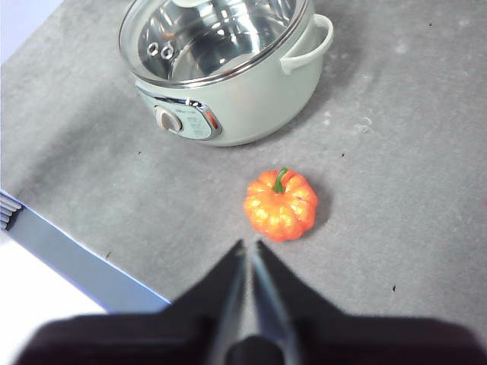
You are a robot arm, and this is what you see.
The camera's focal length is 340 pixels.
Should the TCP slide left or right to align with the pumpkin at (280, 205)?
right
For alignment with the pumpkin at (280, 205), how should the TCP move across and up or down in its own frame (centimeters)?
3.3 right; 8.4 down
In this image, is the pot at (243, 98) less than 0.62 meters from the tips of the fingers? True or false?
True
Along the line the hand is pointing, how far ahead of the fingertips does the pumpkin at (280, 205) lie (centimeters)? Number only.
21.6
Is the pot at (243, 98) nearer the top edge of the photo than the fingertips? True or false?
True
